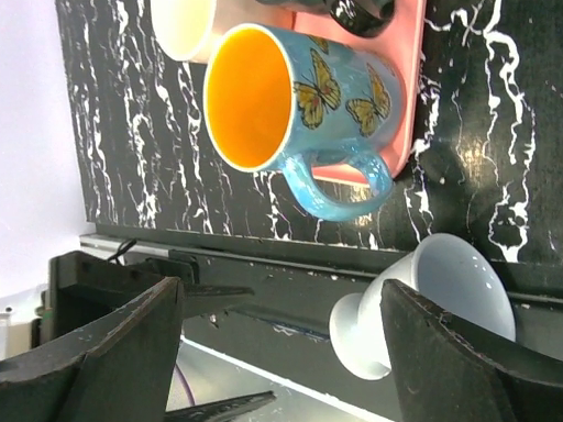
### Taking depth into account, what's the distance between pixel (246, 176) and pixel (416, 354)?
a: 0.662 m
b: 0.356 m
b

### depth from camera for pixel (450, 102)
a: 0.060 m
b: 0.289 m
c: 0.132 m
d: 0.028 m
b

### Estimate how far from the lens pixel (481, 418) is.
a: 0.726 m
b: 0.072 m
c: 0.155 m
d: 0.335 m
b

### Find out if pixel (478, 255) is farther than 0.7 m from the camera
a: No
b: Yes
a

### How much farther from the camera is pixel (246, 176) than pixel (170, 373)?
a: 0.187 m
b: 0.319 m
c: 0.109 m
b

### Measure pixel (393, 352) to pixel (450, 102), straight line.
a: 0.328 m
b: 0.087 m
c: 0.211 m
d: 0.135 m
c

